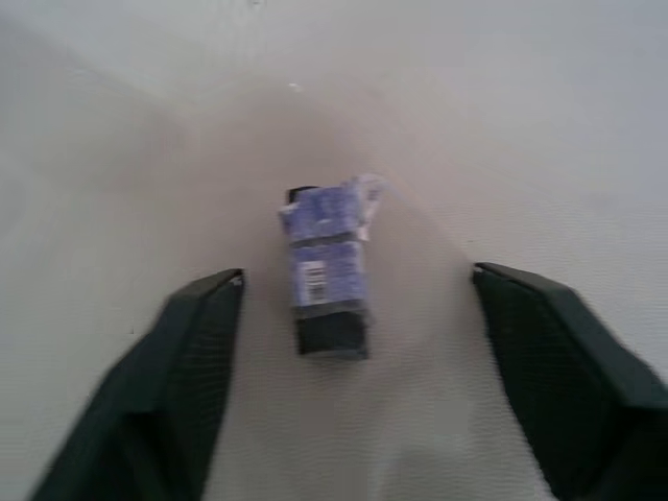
**Question:** What's the length of the vector from point (371,470) to point (469,304)? (in centimeters)
**Answer:** I'd say 4.4 centimetres.

**Question:** Along the viewing direction, how far away is point (478,285)? (in centimeters)
**Answer:** About 9.8 centimetres.

**Question:** Depth reading at point (341,317)? (in centimeters)
**Answer:** It's 8.6 centimetres away.

**Question:** Looking at this photo, is point (375,273) farther from the camera than point (181,358)?
**Answer:** yes

**Question:** Length of the straight line joining point (375,273) and point (341,317)? (in centimeters)
**Answer:** Estimated: 2.1 centimetres.

**Question:** Are the camera and point (469,304) separated by more than 7 centimetres?
**Answer:** yes

**Question:** Tell me the distance between point (181,358) and point (470,294). (in centimeters)
**Answer:** They're about 6.8 centimetres apart.

**Question:** does the camera sit more than 20 centimetres from point (371,470)
**Answer:** no

